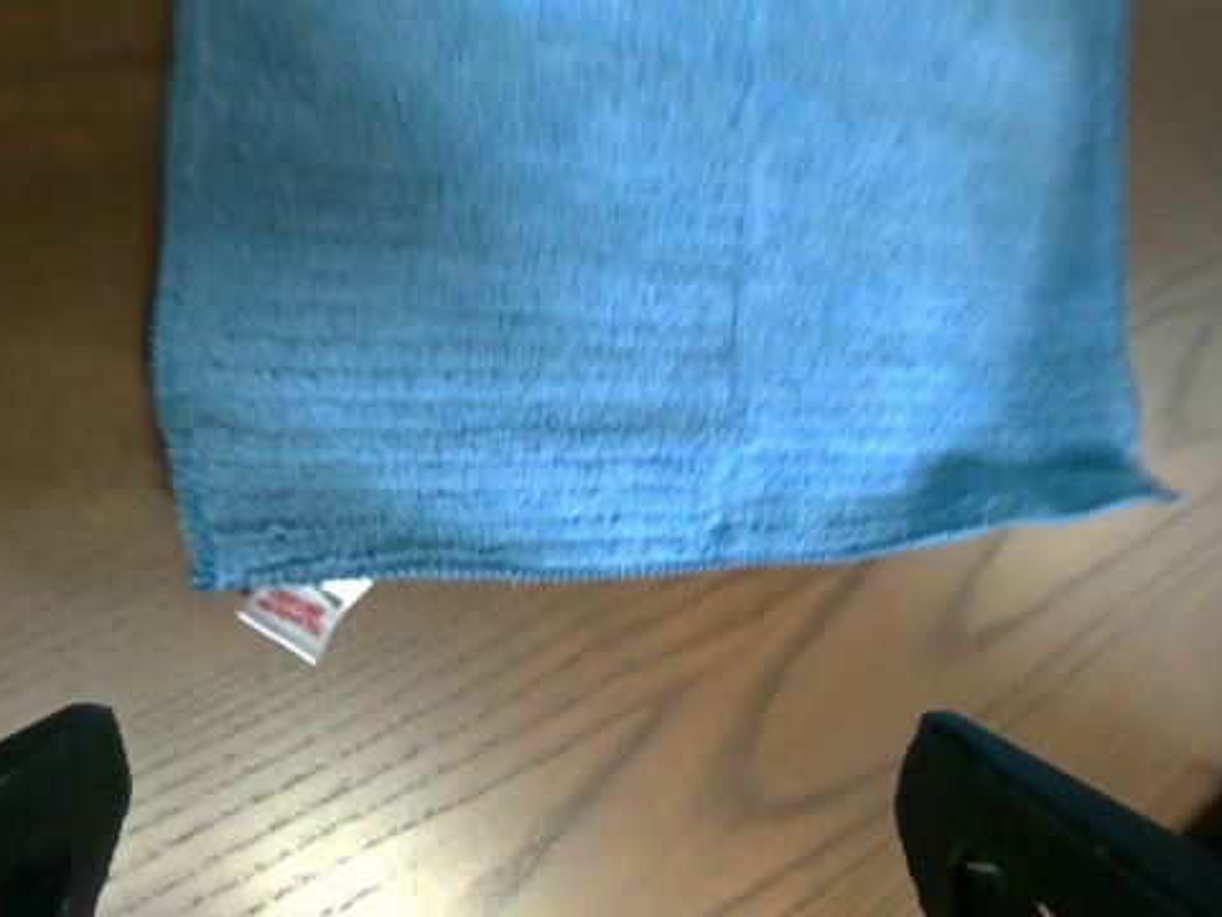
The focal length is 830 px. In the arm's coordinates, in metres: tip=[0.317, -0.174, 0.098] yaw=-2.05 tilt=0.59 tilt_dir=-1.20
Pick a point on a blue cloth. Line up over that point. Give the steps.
Blue cloth: at (642, 268)
Spot straight below the gripper: (320, 594)
Offset right in the picture ≈ 0.084 m
Offset up in the picture ≈ 0.081 m
Picture right, in the arm's axes = (cos(yaw), sin(yaw)) = (cos(-2.05), sin(-2.05)) = (-0.461, -0.887)
Picture up, in the arm's axes = (-sin(yaw), cos(yaw)) = (0.887, -0.461)
Move = offset right · picture right + offset up · picture up = 0.084 · (-0.461, -0.887) + 0.081 · (0.887, -0.461) = (0.033, -0.112) m
Goal = tip + move = (0.317, -0.174) + (0.033, -0.112) = (0.350, -0.286) m
Distance to move = √(0.033² + (-0.112)²) = 0.117 m
Already lined up (within 0.02 m)? 0.117 ≥ 0.02, so no
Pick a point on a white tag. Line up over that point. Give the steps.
White tag: at (299, 612)
Spot straight below the gripper: (320, 594)
Offset right in the picture ≈ -0.005 m
Offset up in the picture ≈ -0.004 m
Picture right, in the arm's axes = (cos(yaw), sin(yaw)) = (cos(-2.05), sin(-2.05)) = (-0.461, -0.887)
Picture up, in the arm's axes = (-sin(yaw), cos(yaw)) = (0.887, -0.461)
Move = offset right · picture right + offset up · picture up = -0.005 · (-0.461, -0.887) + (-0.004) · (0.887, -0.461) = (-0.001, 0.006) m
Goal = tip + move = (0.317, -0.174) + (-0.001, 0.006) = (0.316, -0.168) m
Distance to move = √((-0.001)² + 0.006²) = 0.006 m
Already lined up (within 0.02 m)? 0.006 < 0.02, so yes
